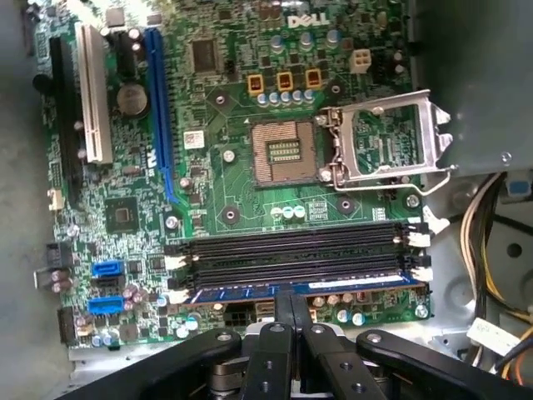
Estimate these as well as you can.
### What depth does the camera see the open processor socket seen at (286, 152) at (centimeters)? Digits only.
21.3

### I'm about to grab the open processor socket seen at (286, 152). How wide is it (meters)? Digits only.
0.038

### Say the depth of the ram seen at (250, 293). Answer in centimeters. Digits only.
19.7

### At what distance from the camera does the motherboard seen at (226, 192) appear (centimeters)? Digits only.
21.5

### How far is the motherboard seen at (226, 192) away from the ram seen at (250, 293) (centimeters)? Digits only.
6.6

